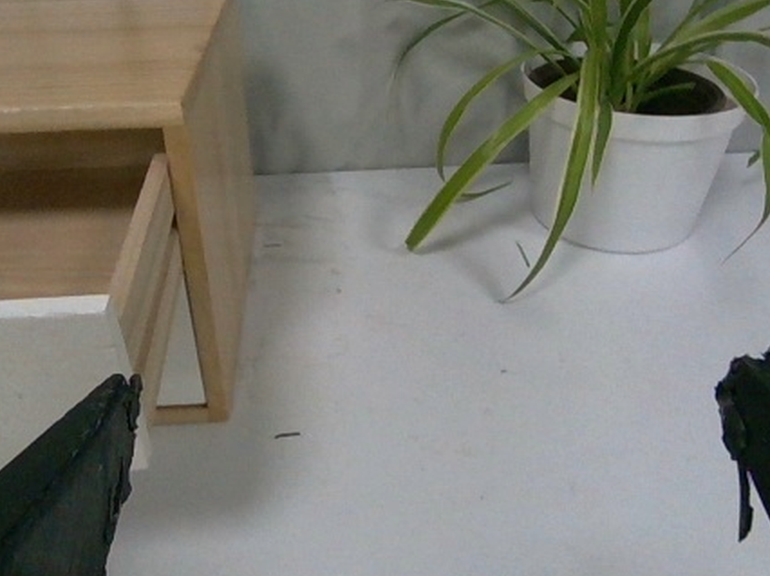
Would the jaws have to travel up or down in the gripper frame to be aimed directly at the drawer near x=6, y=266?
down
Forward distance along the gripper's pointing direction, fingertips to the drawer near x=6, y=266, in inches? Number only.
9.2
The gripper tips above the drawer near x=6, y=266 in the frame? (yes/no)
No.
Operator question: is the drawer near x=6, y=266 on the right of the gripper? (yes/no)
No.
